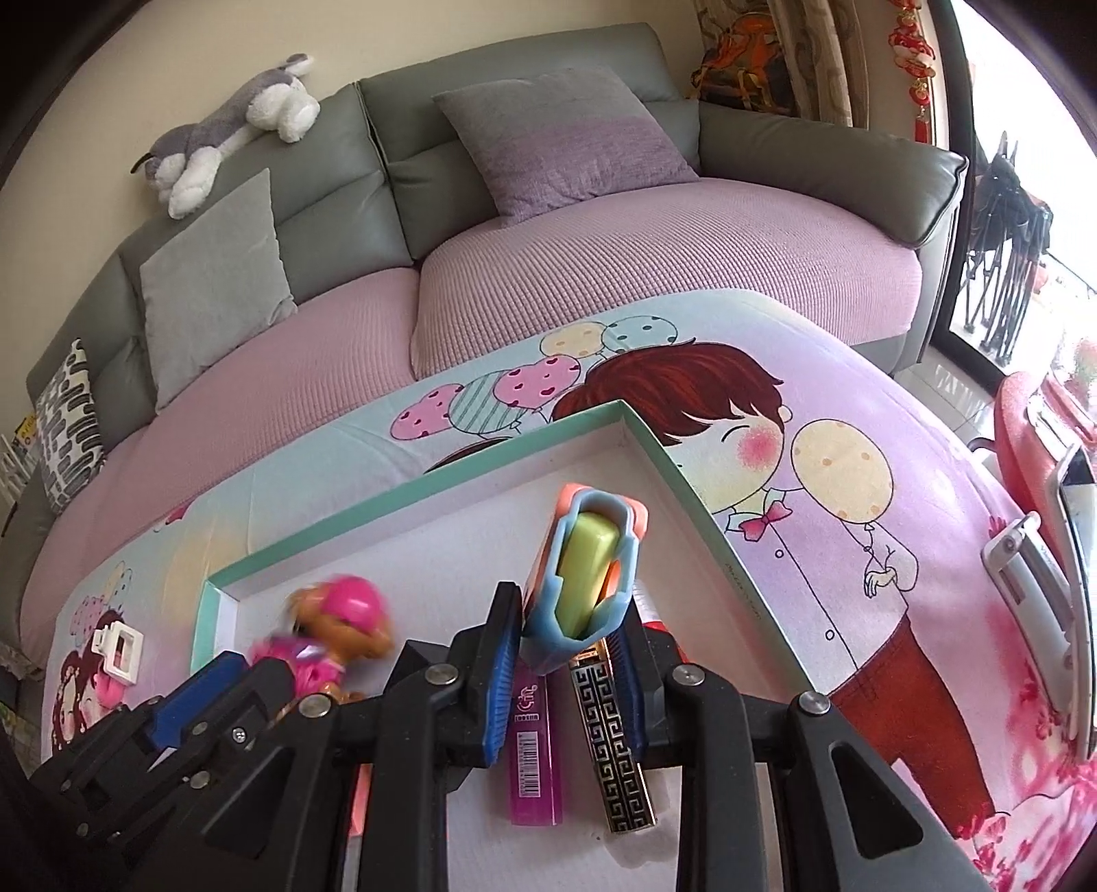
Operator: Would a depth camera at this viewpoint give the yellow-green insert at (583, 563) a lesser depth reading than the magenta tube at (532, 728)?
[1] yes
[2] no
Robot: 1
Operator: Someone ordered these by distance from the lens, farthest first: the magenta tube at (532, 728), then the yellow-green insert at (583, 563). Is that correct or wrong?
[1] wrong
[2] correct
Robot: 2
